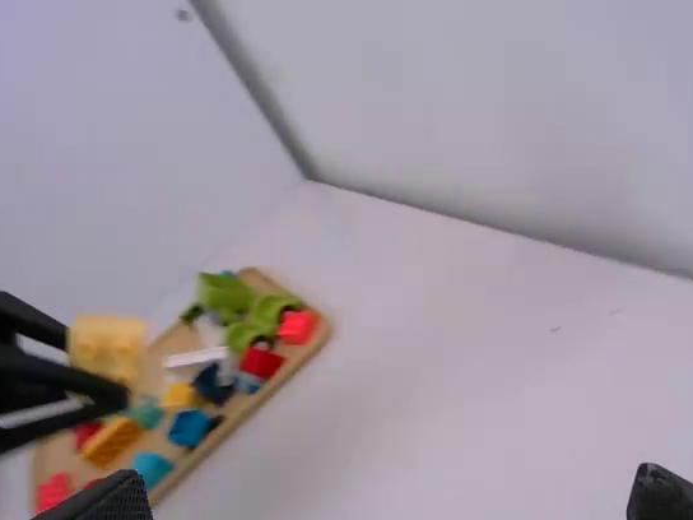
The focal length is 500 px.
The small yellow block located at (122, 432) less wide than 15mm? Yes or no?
No.
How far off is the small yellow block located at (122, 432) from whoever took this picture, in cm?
56cm.
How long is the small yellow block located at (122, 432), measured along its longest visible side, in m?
0.07m.
